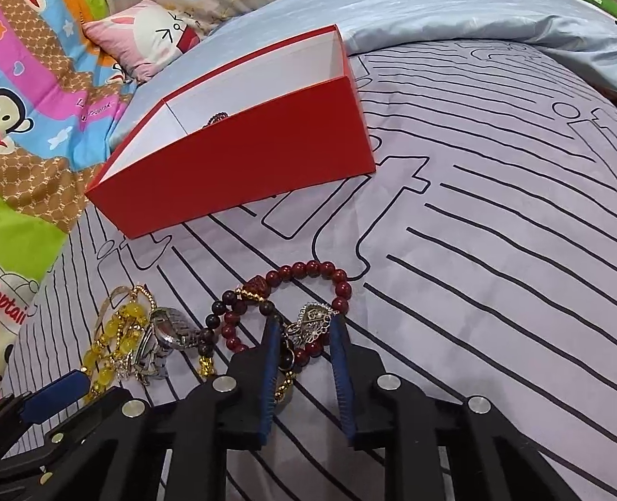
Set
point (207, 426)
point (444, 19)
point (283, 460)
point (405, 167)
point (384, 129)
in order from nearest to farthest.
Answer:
1. point (207, 426)
2. point (283, 460)
3. point (405, 167)
4. point (384, 129)
5. point (444, 19)

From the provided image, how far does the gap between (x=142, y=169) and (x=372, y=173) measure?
0.512 feet

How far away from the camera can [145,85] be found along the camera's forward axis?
2.263 feet

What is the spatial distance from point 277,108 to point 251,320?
0.11 m

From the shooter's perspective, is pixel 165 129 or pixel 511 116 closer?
pixel 511 116

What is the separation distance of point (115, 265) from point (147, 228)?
0.05 m

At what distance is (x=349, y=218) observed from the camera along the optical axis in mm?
168

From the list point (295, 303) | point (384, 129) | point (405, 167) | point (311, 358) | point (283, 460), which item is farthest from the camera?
point (384, 129)

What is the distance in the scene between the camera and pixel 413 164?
17.5 cm

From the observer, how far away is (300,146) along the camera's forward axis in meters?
0.17

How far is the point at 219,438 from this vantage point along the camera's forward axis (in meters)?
0.06

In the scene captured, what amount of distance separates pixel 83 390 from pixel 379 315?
19.2cm

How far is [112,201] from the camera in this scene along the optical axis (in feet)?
0.68

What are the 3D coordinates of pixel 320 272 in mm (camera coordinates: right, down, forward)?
(6, 11, 153)

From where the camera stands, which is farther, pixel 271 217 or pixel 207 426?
pixel 271 217

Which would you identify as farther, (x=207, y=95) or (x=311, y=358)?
(x=207, y=95)

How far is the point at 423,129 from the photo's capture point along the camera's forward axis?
0.19m

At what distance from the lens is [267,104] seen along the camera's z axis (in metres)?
0.15

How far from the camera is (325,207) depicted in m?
0.18

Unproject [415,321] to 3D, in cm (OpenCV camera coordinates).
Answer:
(4.6, 3.0, 12.1)

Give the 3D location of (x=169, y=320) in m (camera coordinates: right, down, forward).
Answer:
(-0.080, 0.040, 0.156)

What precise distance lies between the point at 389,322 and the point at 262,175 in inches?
4.74

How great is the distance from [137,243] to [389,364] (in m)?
0.23
